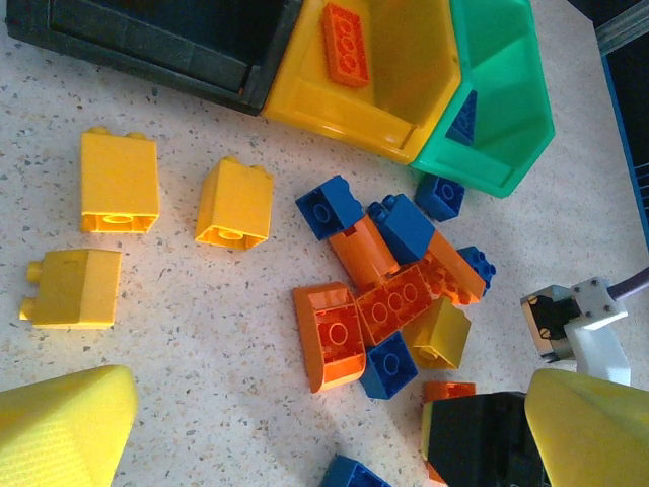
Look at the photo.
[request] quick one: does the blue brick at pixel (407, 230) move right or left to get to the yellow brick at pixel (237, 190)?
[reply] Left
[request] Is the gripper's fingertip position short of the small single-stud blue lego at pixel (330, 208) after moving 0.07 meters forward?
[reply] Yes
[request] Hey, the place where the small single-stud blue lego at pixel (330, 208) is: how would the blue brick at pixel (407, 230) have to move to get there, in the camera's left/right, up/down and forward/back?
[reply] 0.053 meters to the left, 0.013 meters up, 0.021 meters back
